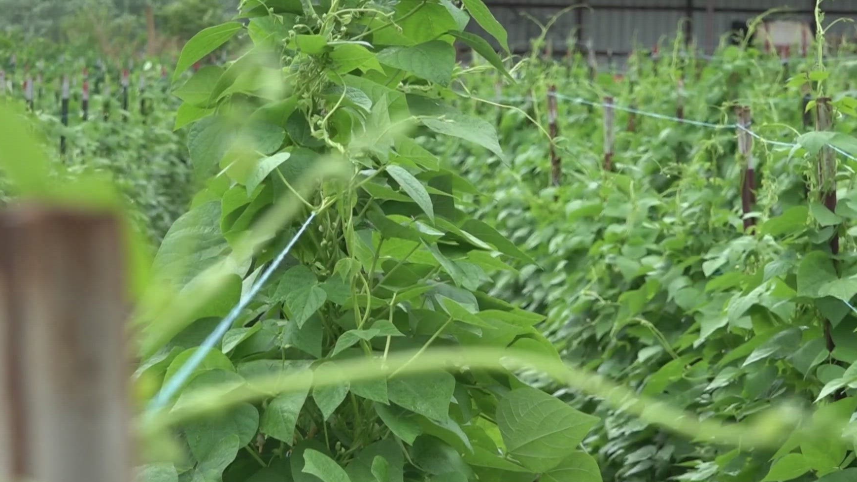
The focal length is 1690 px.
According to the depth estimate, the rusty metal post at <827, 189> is 4.7 m from the camera.
